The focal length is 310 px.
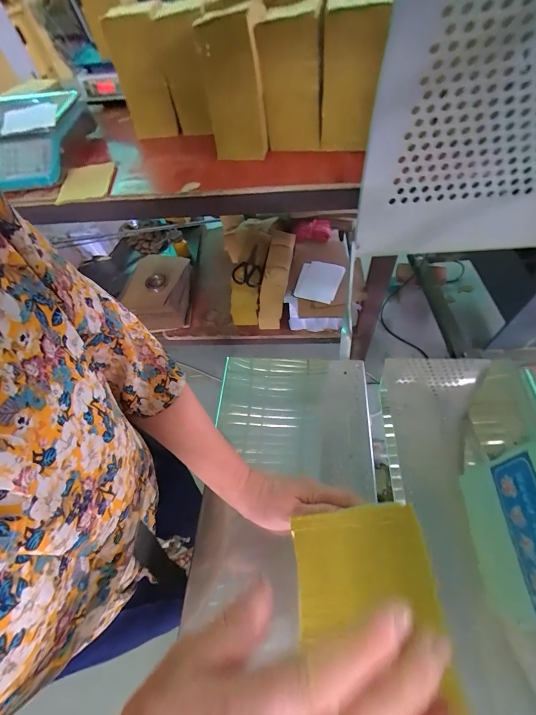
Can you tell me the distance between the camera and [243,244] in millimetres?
1112

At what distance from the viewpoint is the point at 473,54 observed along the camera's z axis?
1.276 ft

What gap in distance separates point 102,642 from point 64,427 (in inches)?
17.59

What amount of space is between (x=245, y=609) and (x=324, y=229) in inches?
42.92

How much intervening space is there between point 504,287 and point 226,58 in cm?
104.3

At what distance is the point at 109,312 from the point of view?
30.5 centimetres

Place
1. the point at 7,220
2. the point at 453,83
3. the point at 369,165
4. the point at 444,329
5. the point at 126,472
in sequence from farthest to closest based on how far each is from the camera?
the point at 444,329 > the point at 369,165 > the point at 453,83 > the point at 126,472 > the point at 7,220

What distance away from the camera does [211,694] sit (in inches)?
5.18

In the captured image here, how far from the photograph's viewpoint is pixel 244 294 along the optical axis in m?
0.98

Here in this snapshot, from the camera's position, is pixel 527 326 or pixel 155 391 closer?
pixel 155 391

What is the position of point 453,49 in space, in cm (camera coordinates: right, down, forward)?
(23.5, -39.1, 39.1)

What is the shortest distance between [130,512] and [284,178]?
0.68m

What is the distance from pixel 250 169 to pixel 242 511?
71.6 centimetres

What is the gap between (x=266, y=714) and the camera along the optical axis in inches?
4.88

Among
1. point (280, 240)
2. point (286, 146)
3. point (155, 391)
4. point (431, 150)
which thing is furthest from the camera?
point (280, 240)

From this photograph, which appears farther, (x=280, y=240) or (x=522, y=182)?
(x=280, y=240)

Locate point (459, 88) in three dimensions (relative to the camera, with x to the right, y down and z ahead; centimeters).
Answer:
(27.0, -37.9, 43.4)

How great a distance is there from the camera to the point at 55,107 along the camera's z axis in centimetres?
74.7

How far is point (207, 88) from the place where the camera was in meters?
0.64

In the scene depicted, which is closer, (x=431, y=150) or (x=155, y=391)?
(x=155, y=391)

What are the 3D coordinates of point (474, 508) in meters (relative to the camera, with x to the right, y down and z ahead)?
(0.477, 0.348, 0.710)

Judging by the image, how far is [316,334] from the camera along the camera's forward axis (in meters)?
1.08

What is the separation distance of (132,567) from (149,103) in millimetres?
942
